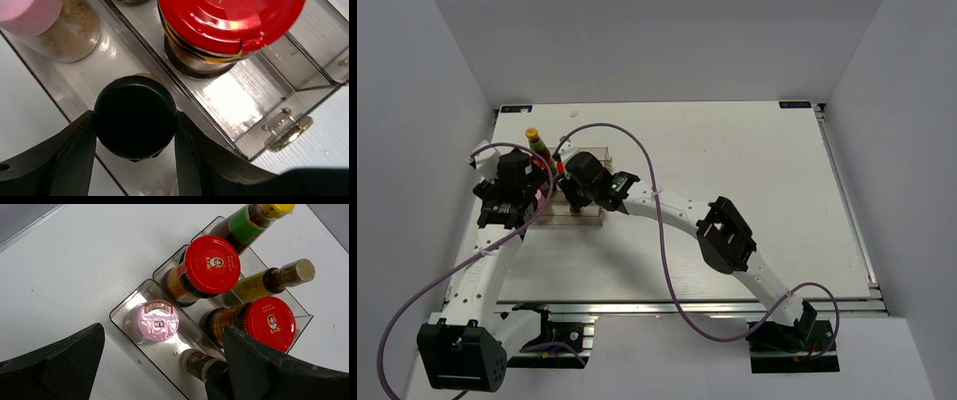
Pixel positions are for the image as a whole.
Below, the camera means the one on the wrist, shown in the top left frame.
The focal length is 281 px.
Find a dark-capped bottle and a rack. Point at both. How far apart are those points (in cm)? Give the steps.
Dark-capped bottle: pixel (134, 114), depth ≈ 13.4 cm
Rack: pixel (244, 100), depth ≈ 24.9 cm
Gap in the image plane ≈ 9.2 cm
Depth gap = 24.9 - 13.4 = 11.5 cm
Straight-line distance = sqrt(gap in the image plane^2 + depth gap^2) = sqrt(9.2^2 + 11.5^2) = 14.7 cm
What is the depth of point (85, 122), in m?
0.121
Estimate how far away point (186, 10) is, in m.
0.120
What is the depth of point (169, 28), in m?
0.135
